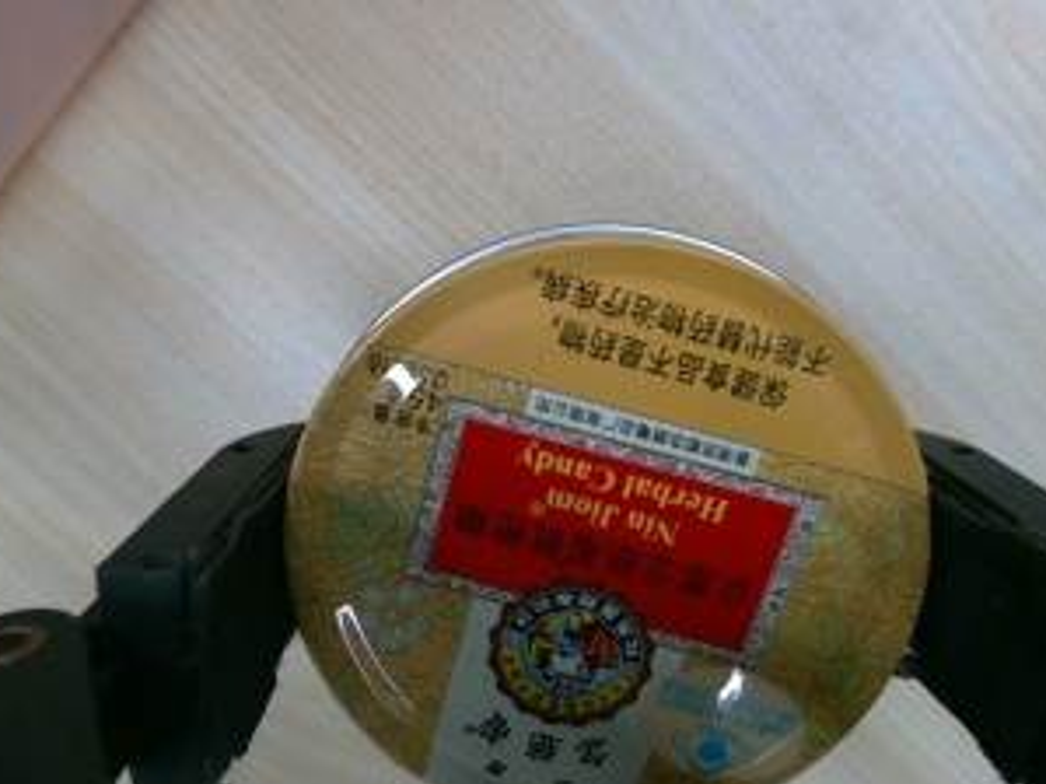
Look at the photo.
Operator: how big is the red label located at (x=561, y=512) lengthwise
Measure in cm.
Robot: 3 cm
